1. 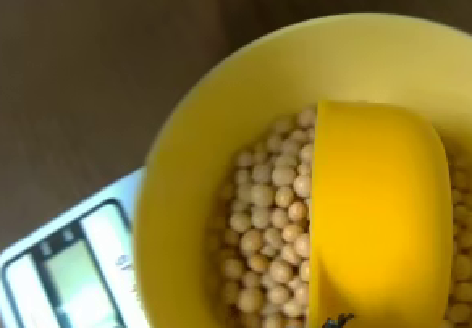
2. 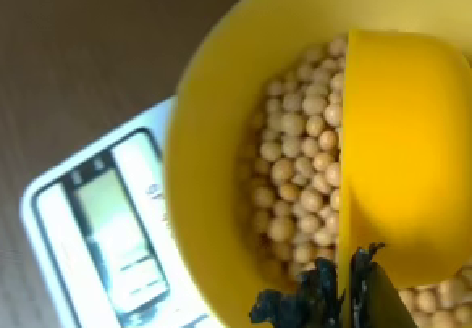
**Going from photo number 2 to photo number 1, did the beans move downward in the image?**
yes

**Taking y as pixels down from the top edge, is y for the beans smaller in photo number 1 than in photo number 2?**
no

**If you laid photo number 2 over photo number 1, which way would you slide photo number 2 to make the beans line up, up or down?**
down

